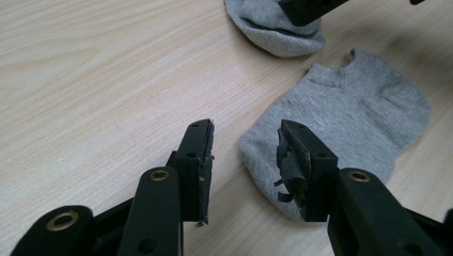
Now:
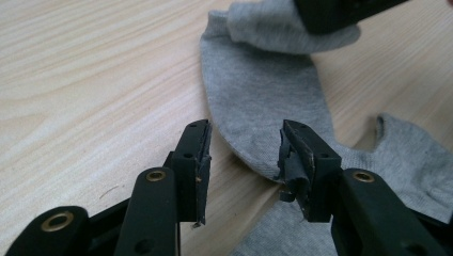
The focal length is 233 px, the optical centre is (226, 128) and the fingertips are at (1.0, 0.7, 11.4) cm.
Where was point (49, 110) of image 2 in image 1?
[101, 46]
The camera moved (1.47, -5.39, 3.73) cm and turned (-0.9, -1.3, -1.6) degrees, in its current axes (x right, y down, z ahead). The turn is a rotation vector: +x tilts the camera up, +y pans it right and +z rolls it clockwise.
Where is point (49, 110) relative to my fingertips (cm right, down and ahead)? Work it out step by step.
Match in image 1: (101, 46)
Lens distortion: small
Without the rotation = (101, 46) rotated by (0.9, 1.3, 1.6) degrees = (109, 39)
Disparity in y = 39 - 110 = -71 px
Pixels from centre = 39 - 128 = -89 px
Depth = (focal length * move down - pixels from centre * move ahead) / disparity = (233 * (-5.39) - (-89) * 3.73) / (-71) = (-1255.87 - (-331.97)) / (-71) = -923.9 / (-71) = 13.0 cm
Right of the camera = (x - centre x) * depth / focal length = (49 - 226) * 13.0 / 233 = -9.9 cm
Down from the camera = (y - centre y) * depth / focal length = (110 - 128) * 13.0 / 233 = -1.0 cm
From the fingertips = (right, down, depth) - fingertips = (-9.9, -1.0, 13.0) - (1.0, 0.7, 11.4) = (-10.9, -1.7, 1.6) cm
Would closing now pinch that exact spot? no
